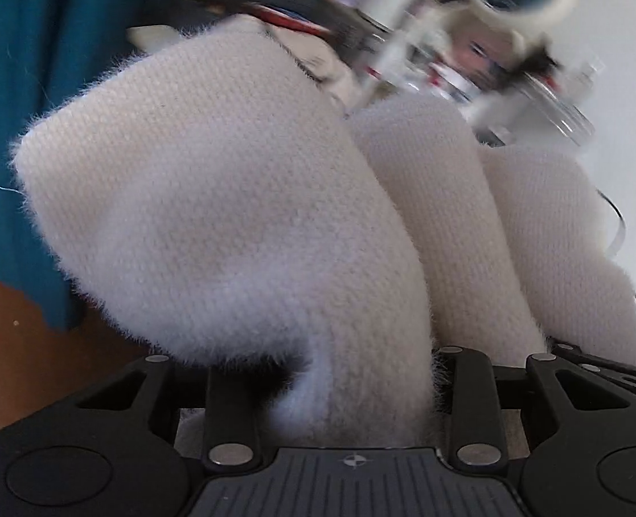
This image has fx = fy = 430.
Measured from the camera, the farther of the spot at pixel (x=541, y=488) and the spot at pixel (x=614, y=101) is the spot at pixel (x=614, y=101).
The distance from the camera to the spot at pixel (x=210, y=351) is 9cm.
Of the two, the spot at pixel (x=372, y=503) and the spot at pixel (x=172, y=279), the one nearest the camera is the spot at pixel (x=372, y=503).
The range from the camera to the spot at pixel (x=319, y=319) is 8cm.
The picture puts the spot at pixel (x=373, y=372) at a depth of 8cm.
